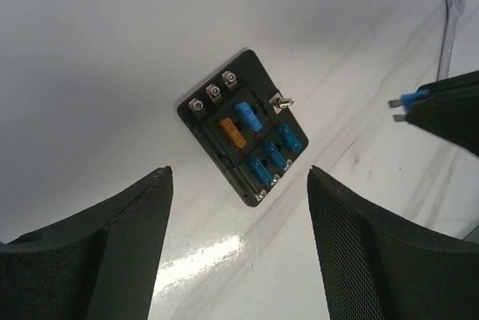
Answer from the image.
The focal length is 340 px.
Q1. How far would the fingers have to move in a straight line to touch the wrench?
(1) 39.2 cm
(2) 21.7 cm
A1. 1

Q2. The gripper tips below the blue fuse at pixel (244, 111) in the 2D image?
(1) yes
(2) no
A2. 1

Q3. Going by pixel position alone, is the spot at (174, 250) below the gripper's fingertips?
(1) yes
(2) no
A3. 1

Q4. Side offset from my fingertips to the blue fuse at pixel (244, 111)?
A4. 0.9 cm to the right

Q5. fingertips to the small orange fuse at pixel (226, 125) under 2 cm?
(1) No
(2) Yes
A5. 1

